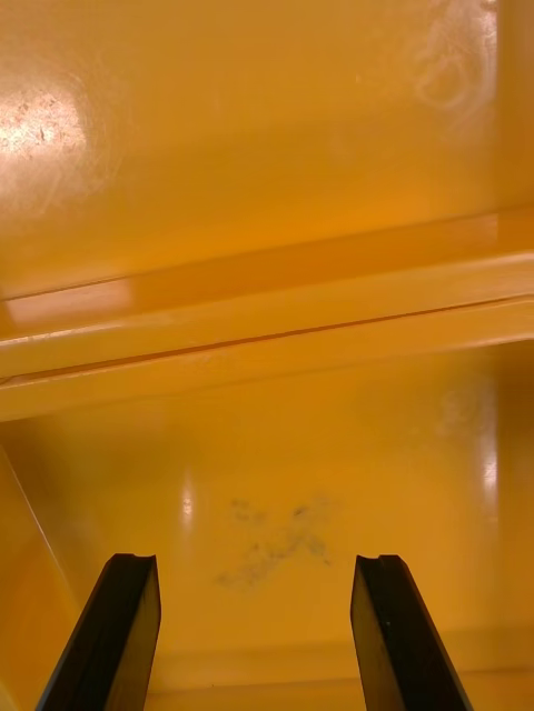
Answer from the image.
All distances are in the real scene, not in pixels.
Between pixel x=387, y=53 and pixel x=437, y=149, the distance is 0.04 metres.
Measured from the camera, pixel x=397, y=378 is 0.22 metres away.
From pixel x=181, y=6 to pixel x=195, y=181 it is 0.06 metres.
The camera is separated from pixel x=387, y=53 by 0.17 metres.
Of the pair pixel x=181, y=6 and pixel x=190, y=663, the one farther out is pixel x=190, y=663.
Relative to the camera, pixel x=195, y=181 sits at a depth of 0.19 metres.
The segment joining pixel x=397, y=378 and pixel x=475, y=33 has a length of 0.15 metres.
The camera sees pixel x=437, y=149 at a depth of 0.18 metres.
